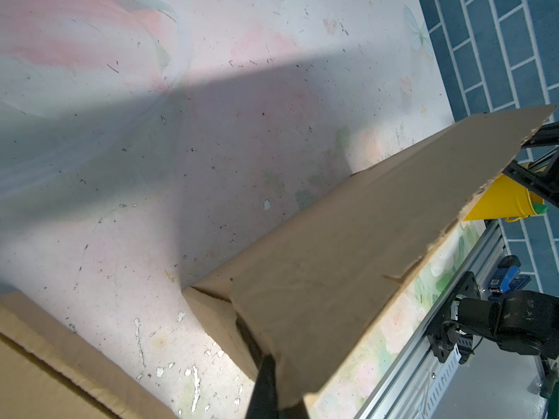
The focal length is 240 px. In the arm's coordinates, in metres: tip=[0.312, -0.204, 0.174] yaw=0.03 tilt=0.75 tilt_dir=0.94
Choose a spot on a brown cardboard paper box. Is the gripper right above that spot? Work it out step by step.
Brown cardboard paper box: at (22, 369)
Going straight down, the gripper lands at: (271, 365)
Offset right in the picture: about -0.104 m
Offset up in the picture: about -0.022 m
Picture right, in the arm's axes = (cos(yaw), sin(yaw)) = (cos(0.03), sin(0.03)) = (1.000, 0.030)
Picture up, in the arm's axes = (-sin(yaw), cos(yaw)) = (-0.030, 1.000)
Move = offset right * picture right + offset up * picture up = -0.104 * (1.000, 0.030) + (-0.022) * (-0.030, 1.000) = (-0.103, -0.025) m
Goal = tip + move = (0.312, -0.204) + (-0.103, -0.025) = (0.209, -0.229) m
Length of the move = sqrt((-0.103)^2 + (-0.025)^2) = 0.106 m
Lined up (within 0.02 m)? 0.106 >= 0.02, so no
